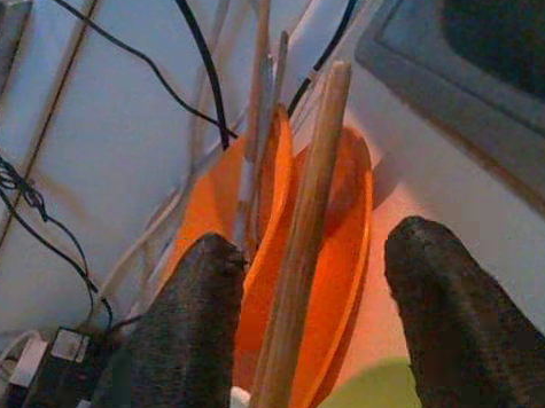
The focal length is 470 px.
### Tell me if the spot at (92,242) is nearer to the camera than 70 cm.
Yes.

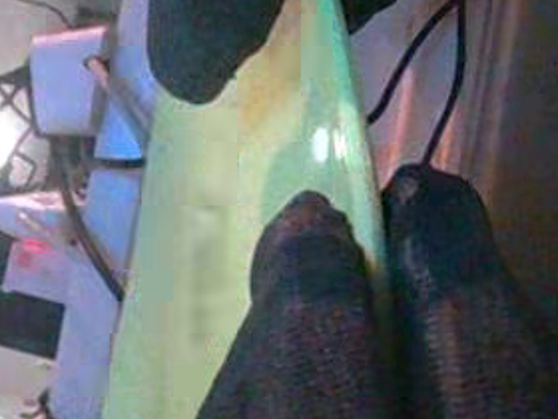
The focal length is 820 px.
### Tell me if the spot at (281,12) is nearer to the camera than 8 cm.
No.

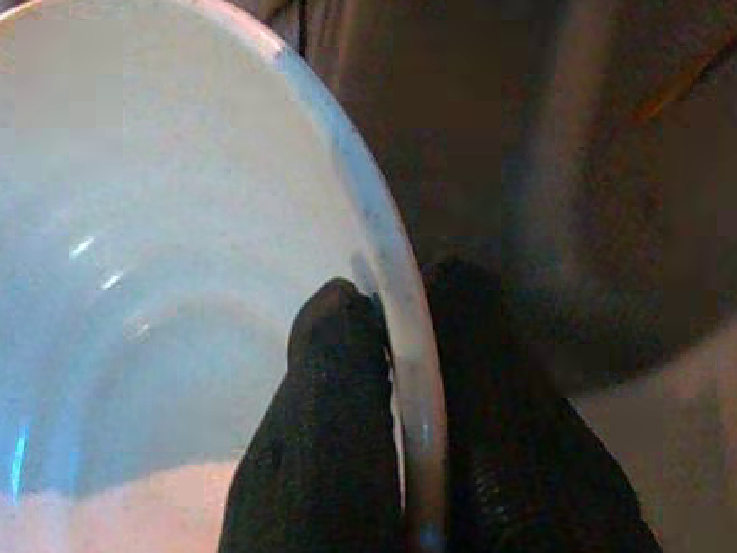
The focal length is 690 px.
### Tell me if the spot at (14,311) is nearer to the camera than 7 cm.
No.

